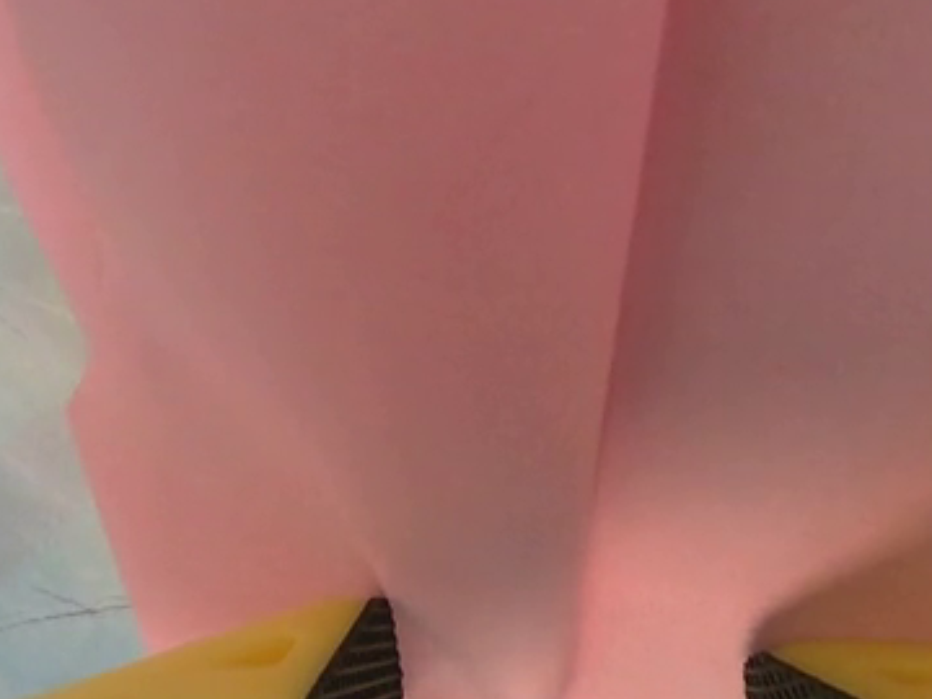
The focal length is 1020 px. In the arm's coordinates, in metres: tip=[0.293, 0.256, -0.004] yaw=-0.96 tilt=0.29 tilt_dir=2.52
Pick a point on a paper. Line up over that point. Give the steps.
Paper: at (550, 156)
Where the gripper would land: (602, 646)
Gap right in the picture ≈ -0.002 m
Gap up in the picture ≈ 0.051 m
Picture right, in the arm's axes = (cos(yaw), sin(yaw)) = (cos(-0.96), sin(-0.96)) = (0.574, -0.819)
Picture up, in the arm's axes = (-sin(yaw), cos(yaw)) = (0.819, 0.574)
Move = gap right × picture right + gap up × picture up = -0.002 × (0.574, -0.819) + 0.051 × (0.819, 0.574) = (0.041, 0.031) m
New position = tip + move = (0.293, 0.256) + (0.041, 0.031) = (0.334, 0.287) m
Distance to move = √(0.041² + 0.031²) = 0.051 m
Lined up already (within 0.02 m)? 0.051 ≥ 0.02, so no
